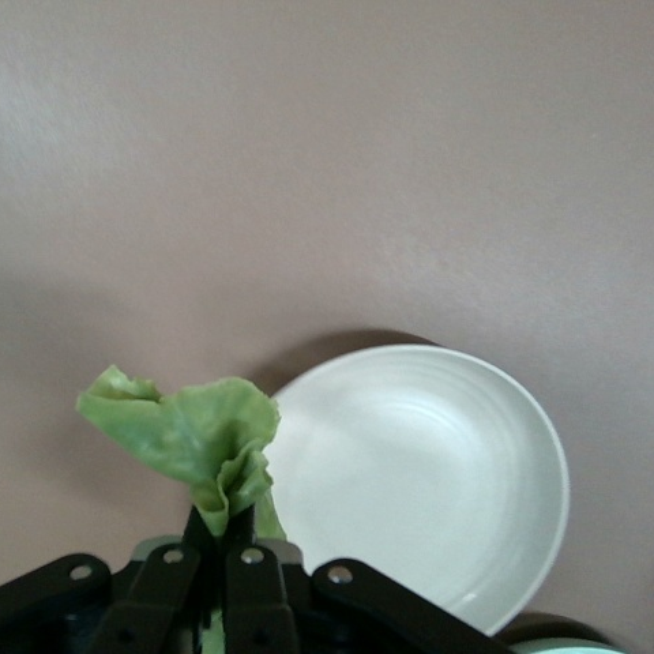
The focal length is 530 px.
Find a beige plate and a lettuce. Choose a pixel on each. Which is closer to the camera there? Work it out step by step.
Beige plate: pixel (417, 478), depth: about 30.5 cm
Lettuce: pixel (183, 432), depth: about 14.7 cm
Comparison: 14.7 < 30.5
Closer: lettuce
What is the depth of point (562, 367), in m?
0.308
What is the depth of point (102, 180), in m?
0.267
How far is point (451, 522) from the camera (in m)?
0.313
